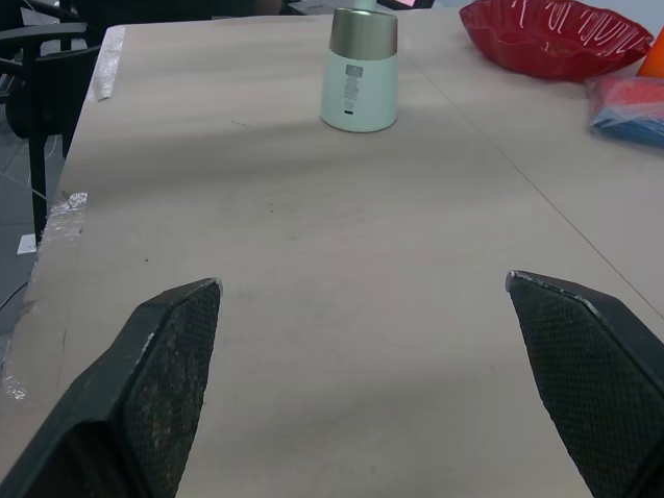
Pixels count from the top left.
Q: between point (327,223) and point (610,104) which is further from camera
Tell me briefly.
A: Point (610,104) is more distant.
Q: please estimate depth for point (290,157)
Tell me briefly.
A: Depth: 368 millimeters.
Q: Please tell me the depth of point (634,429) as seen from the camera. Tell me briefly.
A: It's about 61 millimeters away.
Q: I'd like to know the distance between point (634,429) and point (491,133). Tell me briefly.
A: Somewhere around 397 millimeters.
